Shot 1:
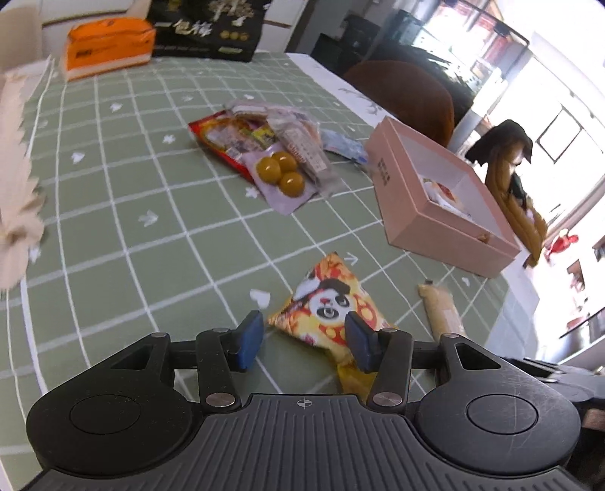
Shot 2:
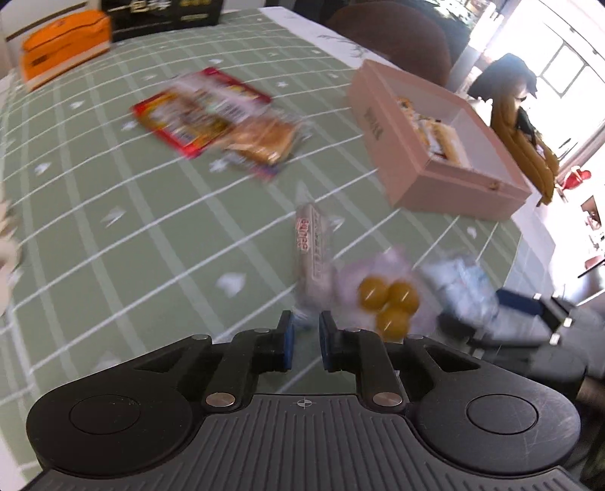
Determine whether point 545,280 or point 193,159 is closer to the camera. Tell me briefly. Looks like point 193,159.
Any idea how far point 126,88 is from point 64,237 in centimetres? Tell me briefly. Close to 21.1 centimetres.
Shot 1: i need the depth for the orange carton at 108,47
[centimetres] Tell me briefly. 26.7 centimetres.
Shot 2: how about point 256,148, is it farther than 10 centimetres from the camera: yes
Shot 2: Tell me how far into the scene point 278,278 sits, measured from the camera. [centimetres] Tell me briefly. Roughly 19.5 centimetres from the viewpoint.
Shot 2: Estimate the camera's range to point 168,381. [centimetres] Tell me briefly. About 6.3 centimetres from the camera.
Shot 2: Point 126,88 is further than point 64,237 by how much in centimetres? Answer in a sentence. Point 126,88 is farther by 9.4 centimetres.
